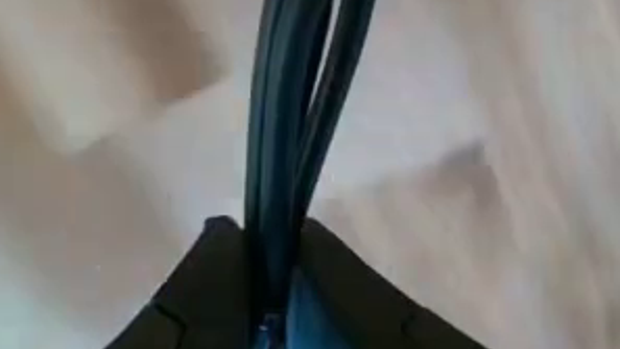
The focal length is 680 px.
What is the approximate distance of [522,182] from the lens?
0.170 metres

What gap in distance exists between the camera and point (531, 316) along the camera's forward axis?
0.189 metres

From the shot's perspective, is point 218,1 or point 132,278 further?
point 132,278

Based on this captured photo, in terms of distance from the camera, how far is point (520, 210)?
17.4 cm

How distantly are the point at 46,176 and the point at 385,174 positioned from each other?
0.276ft

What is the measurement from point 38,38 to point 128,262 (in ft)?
0.208

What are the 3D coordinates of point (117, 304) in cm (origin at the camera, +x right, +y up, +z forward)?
(-5.3, -3.6, 18.3)

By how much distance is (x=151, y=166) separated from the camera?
0.536 feet

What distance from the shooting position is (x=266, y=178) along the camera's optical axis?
9.4 centimetres

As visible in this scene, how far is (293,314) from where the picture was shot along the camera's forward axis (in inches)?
3.46

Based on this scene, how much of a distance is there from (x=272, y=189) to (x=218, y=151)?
7.1 cm

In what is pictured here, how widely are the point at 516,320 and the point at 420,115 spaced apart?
66 mm

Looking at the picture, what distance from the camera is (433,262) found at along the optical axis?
180 millimetres

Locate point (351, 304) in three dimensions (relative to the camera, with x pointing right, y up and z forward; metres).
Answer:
(0.004, -0.014, 0.078)

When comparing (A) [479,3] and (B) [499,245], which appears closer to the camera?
(A) [479,3]

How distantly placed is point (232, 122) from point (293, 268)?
0.075 meters

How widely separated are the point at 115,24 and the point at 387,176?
74mm

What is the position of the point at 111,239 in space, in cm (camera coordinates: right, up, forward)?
(-5.2, -1.7, 17.3)

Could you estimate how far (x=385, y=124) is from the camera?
0.161 metres

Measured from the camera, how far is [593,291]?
0.610 ft

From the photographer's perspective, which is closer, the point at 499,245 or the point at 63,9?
the point at 63,9
